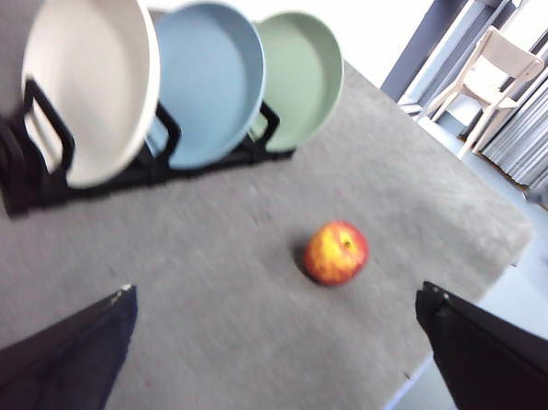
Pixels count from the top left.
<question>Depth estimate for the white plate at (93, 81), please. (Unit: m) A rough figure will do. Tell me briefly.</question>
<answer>The camera is 0.44 m from the white plate at (93, 81).</answer>
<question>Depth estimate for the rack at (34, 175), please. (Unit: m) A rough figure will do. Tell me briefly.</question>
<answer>The camera is 0.41 m from the rack at (34, 175).</answer>
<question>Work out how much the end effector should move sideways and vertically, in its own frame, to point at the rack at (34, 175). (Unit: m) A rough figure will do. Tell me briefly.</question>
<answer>It's 0.24 m left and 0.04 m down.</answer>
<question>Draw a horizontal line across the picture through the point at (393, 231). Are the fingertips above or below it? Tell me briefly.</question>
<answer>The fingertips appear below the point at (393, 231) in the picture.</answer>
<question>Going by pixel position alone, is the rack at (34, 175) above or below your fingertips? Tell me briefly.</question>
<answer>In the image, the rack at (34, 175) is above the fingertips.</answer>
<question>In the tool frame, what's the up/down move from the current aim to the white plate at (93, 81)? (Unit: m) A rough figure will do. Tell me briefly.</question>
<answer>0.05 m up relative to the gripper axis.</answer>
